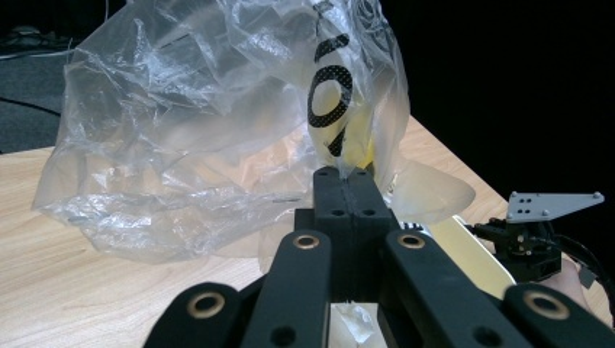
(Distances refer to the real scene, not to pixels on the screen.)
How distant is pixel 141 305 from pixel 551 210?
455mm

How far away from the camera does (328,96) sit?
4.70 inches

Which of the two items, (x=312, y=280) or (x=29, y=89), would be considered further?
(x=29, y=89)

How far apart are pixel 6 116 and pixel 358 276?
1.667 metres

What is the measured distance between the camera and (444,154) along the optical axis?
63.1cm

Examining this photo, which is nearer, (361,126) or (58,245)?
(361,126)

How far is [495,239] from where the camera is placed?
417mm

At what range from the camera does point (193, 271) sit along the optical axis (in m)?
0.354

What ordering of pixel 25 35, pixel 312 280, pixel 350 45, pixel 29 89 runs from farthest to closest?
pixel 25 35, pixel 29 89, pixel 350 45, pixel 312 280

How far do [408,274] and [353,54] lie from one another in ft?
0.264

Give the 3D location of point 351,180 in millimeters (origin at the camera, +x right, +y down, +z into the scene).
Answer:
(15, 2, 111)

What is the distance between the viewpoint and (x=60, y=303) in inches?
11.89

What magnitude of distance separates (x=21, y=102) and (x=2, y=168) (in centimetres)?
124.2

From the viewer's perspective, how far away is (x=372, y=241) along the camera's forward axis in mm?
83

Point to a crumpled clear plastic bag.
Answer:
(211,137)

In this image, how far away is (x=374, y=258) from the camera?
8.3 cm

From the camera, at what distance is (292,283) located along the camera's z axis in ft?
0.197

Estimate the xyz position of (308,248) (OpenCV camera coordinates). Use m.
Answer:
(0.000, 0.017, 0.072)
